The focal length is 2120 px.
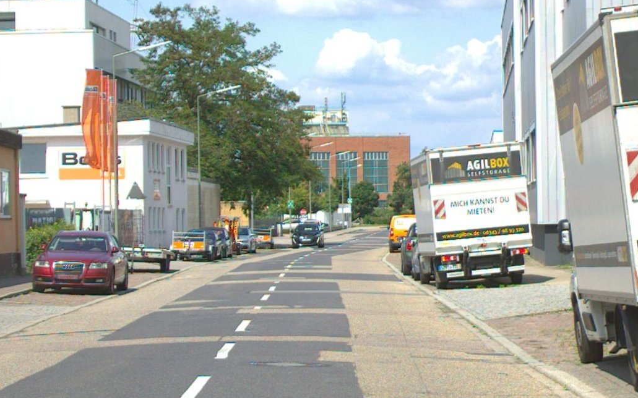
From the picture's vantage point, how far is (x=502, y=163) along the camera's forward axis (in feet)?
160

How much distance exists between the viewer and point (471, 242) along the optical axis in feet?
159

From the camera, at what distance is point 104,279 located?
48208 mm

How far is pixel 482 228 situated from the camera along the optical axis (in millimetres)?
48604

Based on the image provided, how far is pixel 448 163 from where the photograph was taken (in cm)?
4860

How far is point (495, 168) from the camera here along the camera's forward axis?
48632mm

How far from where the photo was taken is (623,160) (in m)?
17.3

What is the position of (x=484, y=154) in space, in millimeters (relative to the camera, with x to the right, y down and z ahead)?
(3779, -1016, 48531)

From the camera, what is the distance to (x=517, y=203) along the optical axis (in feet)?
159

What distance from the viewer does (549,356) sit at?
25634 millimetres
